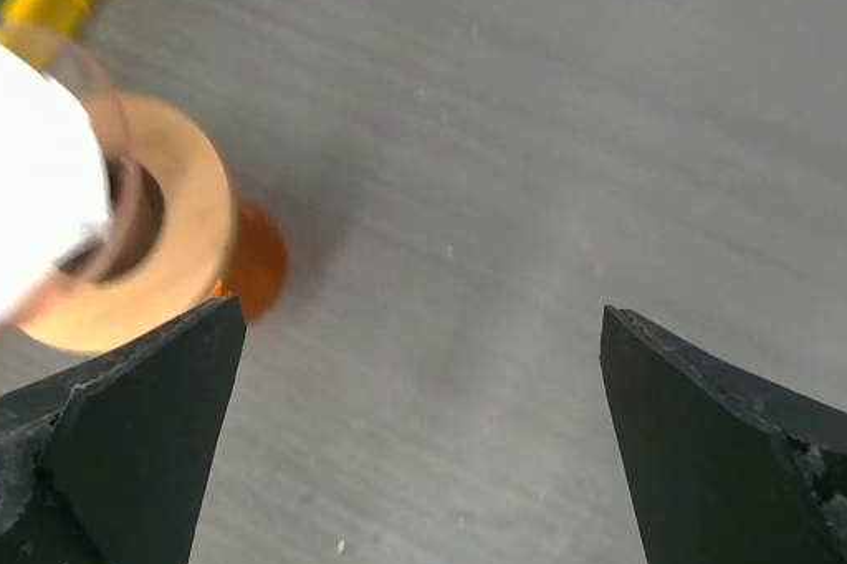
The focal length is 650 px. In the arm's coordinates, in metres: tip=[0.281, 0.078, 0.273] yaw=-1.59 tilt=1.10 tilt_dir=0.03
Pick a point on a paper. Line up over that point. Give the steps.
Paper: pixel (2, 169)
Spot straight below the gripper: (462, 364)
Error right in the picture ≈ -0.140 m
Error up in the picture ≈ 0.053 m
Picture right, in the arm's axes = (cos(yaw), sin(yaw)) = (cos(-1.59), sin(-1.59)) = (-0.019, -1.000)
Picture up, in the arm's axes = (-sin(yaw), cos(yaw)) = (1.000, -0.019)
Move = error right × picture right + error up × picture up = -0.140 × (-0.019, -1.000) + 0.053 × (1.000, -0.019) = (0.056, 0.139) m
Target = tip + move = (0.281, 0.078) + (0.056, 0.139) = (0.337, 0.217) m
Length of the move = √(0.056² + 0.139²) = 0.150 m
Already lined up (within 0.02 m)? 0.150 ≥ 0.02, so no
